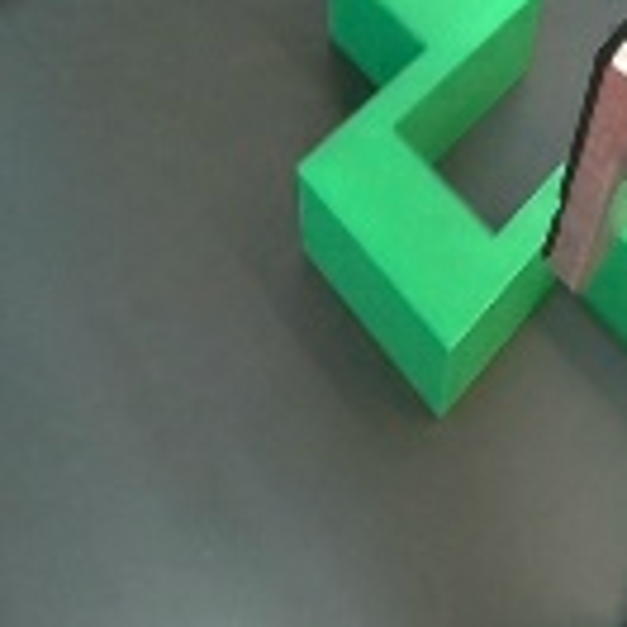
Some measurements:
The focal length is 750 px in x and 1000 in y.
### Tell me if the surface at (539,463) is nearer to the camera than 16 cm.
nope

### Between the surface at (420,263) and the surface at (339,562), what's the distance? Tell me briefly.
About 6.2 cm, straight-line.

### Is it the surface at (339,562) or the surface at (140,315) that's closer to the camera? Tell me briefly.
The surface at (339,562) sits closer.

### What is the depth value of the surface at (197,78)? Tell me briefly.
Depth: 26.8 cm.

### At what distance from the camera does the surface at (420,263) appear? Tell me briefly.
The depth is 19.7 cm.

### dist the surface at (197,78) to the surface at (140,315)? Tell me briefly.
Roughly 7.6 cm in a straight line.

